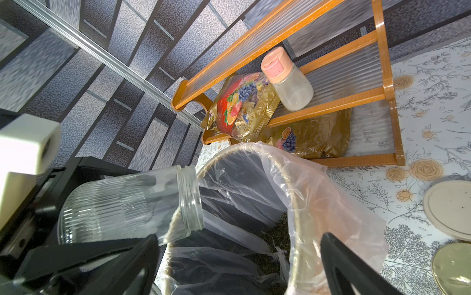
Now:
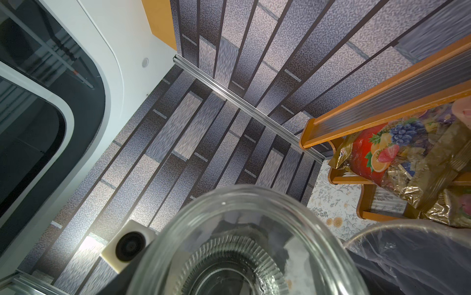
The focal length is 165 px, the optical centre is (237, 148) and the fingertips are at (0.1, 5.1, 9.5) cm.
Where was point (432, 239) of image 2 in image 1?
[243, 158]
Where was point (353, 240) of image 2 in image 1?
[199, 174]
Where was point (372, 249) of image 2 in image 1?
[211, 178]
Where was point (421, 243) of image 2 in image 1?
[240, 164]
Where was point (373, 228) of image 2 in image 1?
[211, 160]
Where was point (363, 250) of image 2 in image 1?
[205, 181]
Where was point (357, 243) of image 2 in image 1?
[201, 177]
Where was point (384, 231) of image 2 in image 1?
[218, 161]
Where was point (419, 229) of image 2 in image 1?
[235, 151]
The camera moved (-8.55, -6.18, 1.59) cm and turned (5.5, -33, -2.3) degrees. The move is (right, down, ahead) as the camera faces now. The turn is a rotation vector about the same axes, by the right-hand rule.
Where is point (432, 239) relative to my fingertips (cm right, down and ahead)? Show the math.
Match in image 1: (243, 158)
Lens distortion: small
Without the rotation = (243, 158) rotated by (-5.5, 33, 2.3) degrees = (353, 181)
Parallax in x = 353 − 432 = -79 px
Pixels from centre = 353 − 237 = 116 px
Depth = (focal length × move right − pixels from centre × move ahead) / parallax = (165 × (-8.55) − 116 × 1.59) / (-79) = (-1410.75 − 184.44) / (-79) = -1595.19 / (-79) = 20.2 cm
Right of the camera ≈ 23.9 cm
Down from the camera ≈ 10.5 cm
From the fingertips = (right, down, depth) − fingertips = (23.9, 10.5, 20.2) − (0.1, 5.1, 9.5) = (23.8, 5.4, 10.7) cm
Would the fingertips close on that exact spot? no
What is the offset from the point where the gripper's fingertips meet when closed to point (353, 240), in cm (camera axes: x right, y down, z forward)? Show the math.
Match in image 1: (199, 174)
Lens distortion: small
Without the rotation = (199, 174) rotated by (-5.5, 33, 2.3) degrees = (296, 193)
Parallax in x = 296 − 353 = -57 px
Pixels from centre = 296 − 237 = 59 px
Depth = (focal length × move right − pixels from centre × move ahead) / parallax = (165 × (-8.55) − 59 × 1.59) / (-57) = (-1410.75 − 93.81) / (-57) = -1504.56 / (-57) = 26.4 cm
Right of the camera ≈ 18.6 cm
Down from the camera ≈ 13.7 cm
From the fingertips = (right, down, depth) − fingertips = (18.6, 13.7, 26.4) − (0.1, 5.1, 9.5) = (18.5, 8.6, 16.9) cm
Would the fingertips close on that exact spot? no
